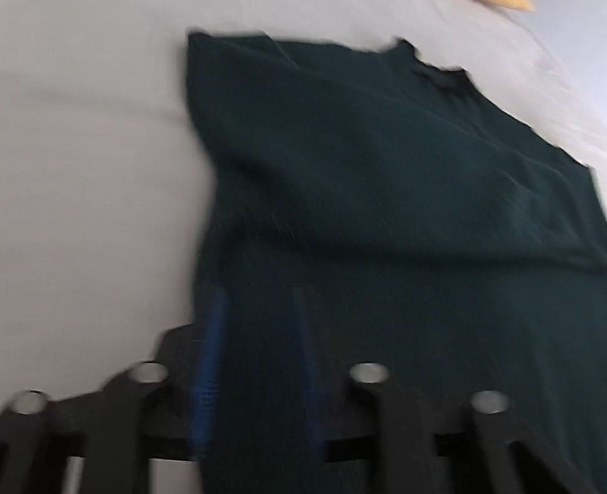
- Which of the point at [353, 116] and the point at [101, 365] is the camera farther from?
- the point at [353, 116]
- How far is the point at [336, 457] from where the picture was taken?
- about 7.6cm
- Say which is more distant from the camera: the point at [489, 27] or the point at [229, 486].
- the point at [489, 27]
- I want to know how far the point at [11, 51] is from the camera.
- about 20.1cm
- Give me the depth of the point at [571, 21].
- about 159.5cm
